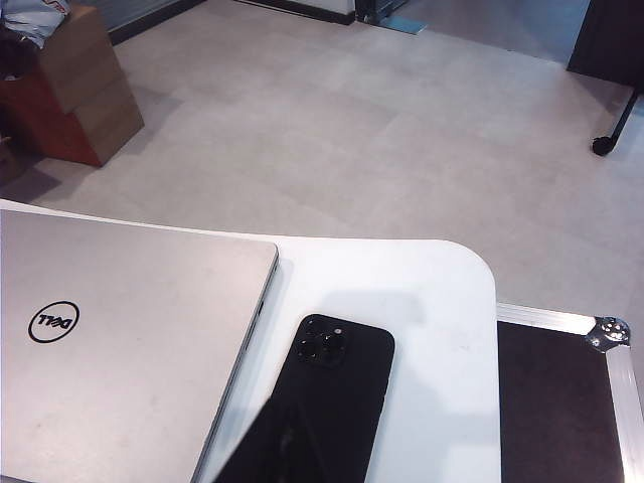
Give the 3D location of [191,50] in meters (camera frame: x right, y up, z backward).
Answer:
(-0.686, 0.953, -2.316)

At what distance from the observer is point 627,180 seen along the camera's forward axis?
149.9 centimetres

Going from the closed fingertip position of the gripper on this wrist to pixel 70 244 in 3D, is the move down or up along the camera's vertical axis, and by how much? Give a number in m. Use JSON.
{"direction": "up", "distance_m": 0.033}

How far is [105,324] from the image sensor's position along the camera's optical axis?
378 millimetres

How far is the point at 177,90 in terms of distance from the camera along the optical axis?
81.02 inches

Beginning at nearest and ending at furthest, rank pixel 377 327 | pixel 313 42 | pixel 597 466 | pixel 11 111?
pixel 377 327, pixel 597 466, pixel 11 111, pixel 313 42

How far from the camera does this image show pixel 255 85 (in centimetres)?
204.8

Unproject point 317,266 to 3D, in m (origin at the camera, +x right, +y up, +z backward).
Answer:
(-0.010, -0.025, -0.434)

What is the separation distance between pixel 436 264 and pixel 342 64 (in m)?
1.894

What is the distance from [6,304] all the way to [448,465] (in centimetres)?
38.2

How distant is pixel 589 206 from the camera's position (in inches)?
56.28

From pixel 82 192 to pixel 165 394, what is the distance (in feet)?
4.900

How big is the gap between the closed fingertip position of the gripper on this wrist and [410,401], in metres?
0.269

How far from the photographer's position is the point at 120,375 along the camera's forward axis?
34.7 centimetres

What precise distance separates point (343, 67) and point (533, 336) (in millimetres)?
1796

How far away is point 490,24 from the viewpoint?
91.96 inches

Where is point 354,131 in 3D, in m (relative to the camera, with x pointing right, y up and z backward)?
(0.104, 0.420, -1.769)

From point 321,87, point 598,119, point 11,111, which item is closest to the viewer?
point 11,111

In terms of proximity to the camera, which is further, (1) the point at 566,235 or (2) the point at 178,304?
(1) the point at 566,235

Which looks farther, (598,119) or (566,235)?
(598,119)

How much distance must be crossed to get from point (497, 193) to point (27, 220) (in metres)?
1.340

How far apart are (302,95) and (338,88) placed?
163 mm

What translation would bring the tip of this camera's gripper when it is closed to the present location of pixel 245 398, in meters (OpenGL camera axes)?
(-0.054, -0.084, -0.253)

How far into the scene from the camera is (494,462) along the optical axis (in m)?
0.311

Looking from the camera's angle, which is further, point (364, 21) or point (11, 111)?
point (364, 21)

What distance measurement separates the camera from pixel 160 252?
42.9 centimetres

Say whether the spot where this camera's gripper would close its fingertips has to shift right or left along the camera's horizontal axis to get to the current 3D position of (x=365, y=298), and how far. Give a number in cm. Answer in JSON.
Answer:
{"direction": "right", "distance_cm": 4.3}
